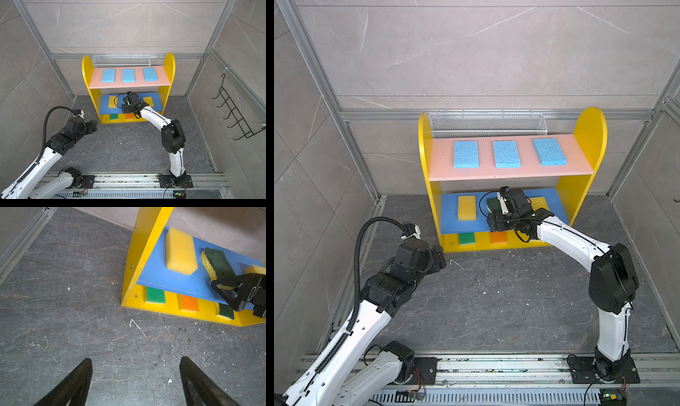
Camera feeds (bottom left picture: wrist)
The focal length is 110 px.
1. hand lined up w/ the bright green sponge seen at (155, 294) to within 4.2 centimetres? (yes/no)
No.
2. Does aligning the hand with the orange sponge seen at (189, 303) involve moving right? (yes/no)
Yes.
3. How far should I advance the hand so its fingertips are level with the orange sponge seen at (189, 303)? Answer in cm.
28.6
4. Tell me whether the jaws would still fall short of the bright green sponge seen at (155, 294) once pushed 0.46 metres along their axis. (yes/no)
No.
